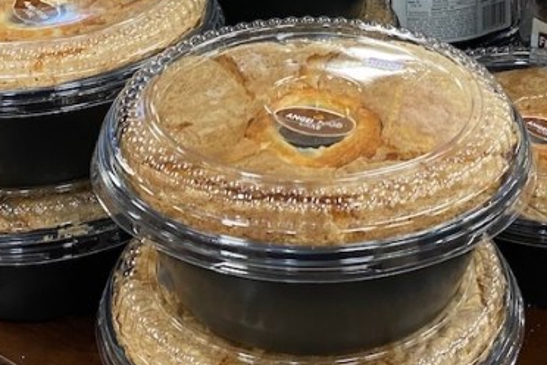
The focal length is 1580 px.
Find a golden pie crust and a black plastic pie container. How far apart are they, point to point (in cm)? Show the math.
Golden pie crust: at (356, 162), depth ≈ 90.7 cm
Black plastic pie container: at (278, 206), depth ≈ 87.8 cm
Difference across the image ≈ 5.0 cm
Depth difference = 90.7 - 87.8 = 2.9 cm
Straight-line distance = √(difference across the image² + depth difference²) = √(5.0² + 2.9²) = 5.8 cm
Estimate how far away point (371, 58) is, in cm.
100.8
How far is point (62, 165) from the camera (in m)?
1.08
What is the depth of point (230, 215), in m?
0.88
